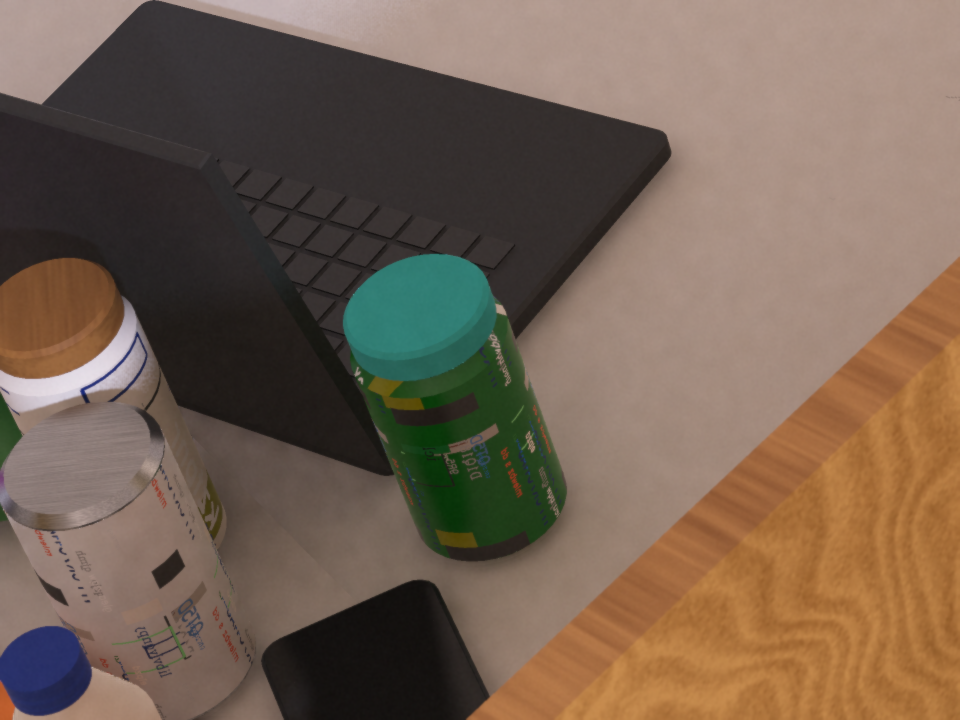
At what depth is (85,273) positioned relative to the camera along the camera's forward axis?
141.2 cm

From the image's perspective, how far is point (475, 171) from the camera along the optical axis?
62.97 inches

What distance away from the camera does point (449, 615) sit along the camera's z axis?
1.415 m

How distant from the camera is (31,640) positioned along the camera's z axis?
1.267m

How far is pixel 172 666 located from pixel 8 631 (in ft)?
0.382

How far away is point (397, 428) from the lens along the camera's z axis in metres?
1.393

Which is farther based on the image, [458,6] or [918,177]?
[458,6]

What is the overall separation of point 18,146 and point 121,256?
6.5cm

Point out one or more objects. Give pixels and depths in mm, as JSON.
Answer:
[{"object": "laptop", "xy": [316, 193], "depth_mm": 1616}]

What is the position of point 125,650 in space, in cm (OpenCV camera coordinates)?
(-13.5, 11.1, 138.7)

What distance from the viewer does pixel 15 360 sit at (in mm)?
1390

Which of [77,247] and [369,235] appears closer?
[77,247]

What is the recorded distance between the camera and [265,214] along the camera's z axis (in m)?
1.615

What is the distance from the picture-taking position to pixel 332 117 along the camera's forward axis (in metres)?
1.655

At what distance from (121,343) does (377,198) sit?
230 millimetres

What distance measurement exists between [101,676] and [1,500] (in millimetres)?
114

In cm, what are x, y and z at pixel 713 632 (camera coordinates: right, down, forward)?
(6.2, 7.2, 96.2)

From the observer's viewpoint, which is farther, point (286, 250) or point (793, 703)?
point (286, 250)
